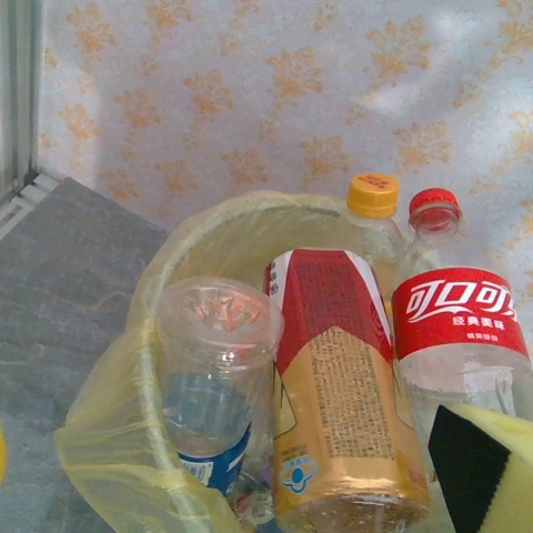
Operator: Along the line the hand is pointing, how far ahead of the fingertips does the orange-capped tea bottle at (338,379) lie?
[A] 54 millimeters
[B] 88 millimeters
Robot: B
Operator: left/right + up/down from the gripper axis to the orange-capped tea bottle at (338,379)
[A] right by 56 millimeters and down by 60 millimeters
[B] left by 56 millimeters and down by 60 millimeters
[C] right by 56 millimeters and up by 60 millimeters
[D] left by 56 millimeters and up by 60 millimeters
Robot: A
